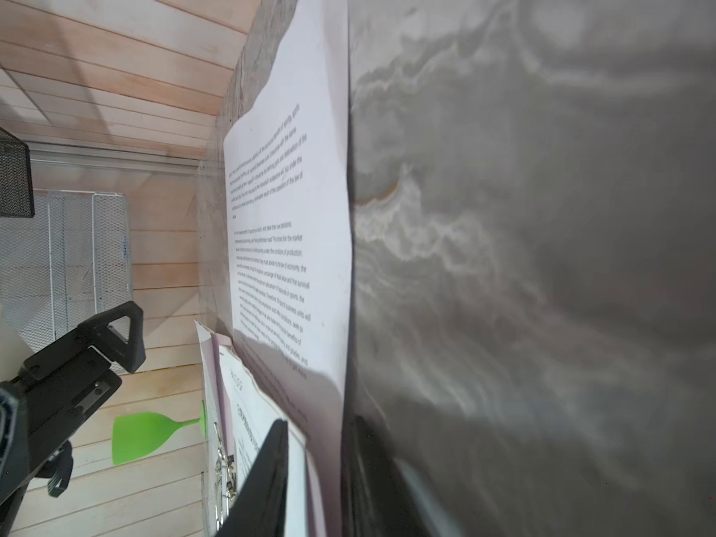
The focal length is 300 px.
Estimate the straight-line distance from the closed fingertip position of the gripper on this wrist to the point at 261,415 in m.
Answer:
0.089

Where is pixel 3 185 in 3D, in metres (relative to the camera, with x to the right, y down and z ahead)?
(-0.550, -0.122, 0.388)

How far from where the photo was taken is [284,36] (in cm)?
13.8

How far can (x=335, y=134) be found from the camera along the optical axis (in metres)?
0.104

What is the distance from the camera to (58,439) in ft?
0.669

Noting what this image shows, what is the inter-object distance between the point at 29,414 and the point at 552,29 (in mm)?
349

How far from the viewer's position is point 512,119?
5.6cm

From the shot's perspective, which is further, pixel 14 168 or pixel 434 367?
pixel 14 168

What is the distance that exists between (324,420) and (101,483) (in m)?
0.869

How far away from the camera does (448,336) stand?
70 mm

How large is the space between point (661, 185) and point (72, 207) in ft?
2.378

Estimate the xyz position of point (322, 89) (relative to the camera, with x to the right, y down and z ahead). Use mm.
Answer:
(-14, -62, 110)

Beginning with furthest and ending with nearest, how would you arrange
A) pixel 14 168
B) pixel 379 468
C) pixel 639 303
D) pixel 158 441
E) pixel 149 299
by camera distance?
pixel 149 299 → pixel 158 441 → pixel 14 168 → pixel 379 468 → pixel 639 303

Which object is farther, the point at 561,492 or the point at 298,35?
the point at 298,35

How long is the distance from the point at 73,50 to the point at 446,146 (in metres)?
0.410

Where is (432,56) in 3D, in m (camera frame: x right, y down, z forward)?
(0.016, -0.045, 0.070)

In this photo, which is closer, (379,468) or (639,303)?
(639,303)

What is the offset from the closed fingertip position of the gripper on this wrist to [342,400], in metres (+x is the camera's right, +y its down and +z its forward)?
(0.009, -0.005, 0.014)

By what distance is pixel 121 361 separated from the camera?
264 mm

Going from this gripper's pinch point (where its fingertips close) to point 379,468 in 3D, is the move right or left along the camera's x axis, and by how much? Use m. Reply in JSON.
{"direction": "right", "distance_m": 0.020}

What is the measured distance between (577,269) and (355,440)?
0.210 feet

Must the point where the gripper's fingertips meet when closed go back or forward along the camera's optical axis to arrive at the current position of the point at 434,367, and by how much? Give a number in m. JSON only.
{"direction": "back", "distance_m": 0.021}

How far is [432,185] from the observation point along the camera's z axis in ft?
0.234

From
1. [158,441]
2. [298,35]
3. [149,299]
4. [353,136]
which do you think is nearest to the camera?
[353,136]

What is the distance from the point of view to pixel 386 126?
0.083m

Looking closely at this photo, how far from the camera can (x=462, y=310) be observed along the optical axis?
6.6cm

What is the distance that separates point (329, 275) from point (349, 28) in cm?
7.6
